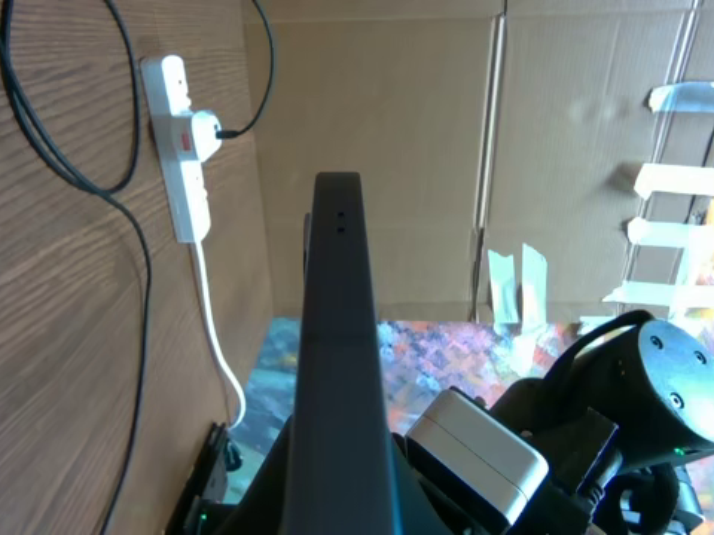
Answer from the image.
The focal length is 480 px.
Operator: For the log: distance between the surface at (x=39, y=364) and the surface at (x=235, y=281)?
a) 10.0 in
b) 5.4 in
c) 2.9 in
d) 18.5 in
Robot: d
Operator: Compute the norm of the vector from the surface at (x=536, y=85) to the surface at (x=582, y=225).
a) 16.3 in
b) 11.6 in
Robot: b
Operator: Depth of the surface at (x=536, y=85) from the viewer?
a) 58.3 in
b) 19.8 in
c) 34.0 in
Robot: c
Operator: Range to the surface at (x=582, y=225)?
a) 64.6 in
b) 38.3 in
Robot: b
Operator: how far away is the surface at (x=130, y=403) from the camera in this shot
a) 11.2 in
b) 18.5 in
Robot: b
Operator: Where along the depth axis is the surface at (x=310, y=63), counting from the camera?
a) 34.0 in
b) 83.6 in
c) 21.7 in
d) 53.3 in
Robot: a
Operator: Relative to the camera, is the surface at (x=235, y=281) farther off than the surface at (x=39, y=364)?
a) No
b) Yes
Robot: b
Operator: Tell me how far into the scene the surface at (x=699, y=134) sits, measured from the camera.
a) 34.9 in
b) 62.5 in
Robot: a
